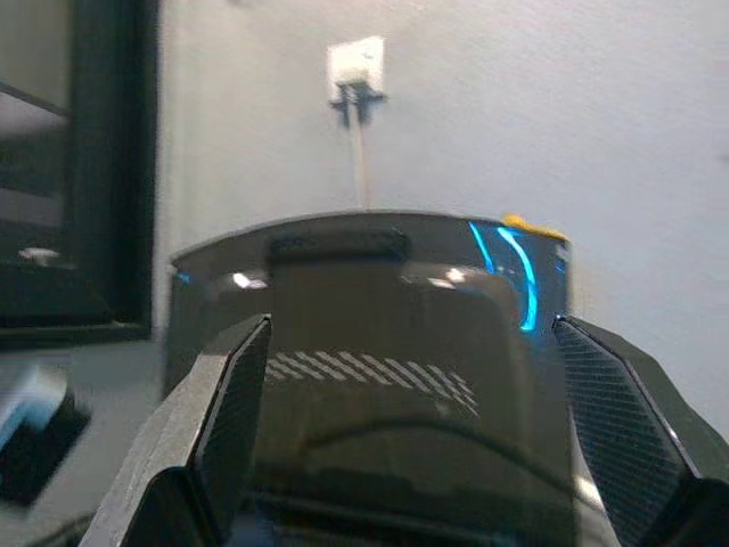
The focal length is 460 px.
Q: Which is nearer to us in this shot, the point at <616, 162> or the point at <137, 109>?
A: point at <616, 162>
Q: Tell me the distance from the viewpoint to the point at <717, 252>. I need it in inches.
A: 19.3
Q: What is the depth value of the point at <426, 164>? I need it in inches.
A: 25.1
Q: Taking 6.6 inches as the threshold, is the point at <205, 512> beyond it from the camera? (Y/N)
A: N.
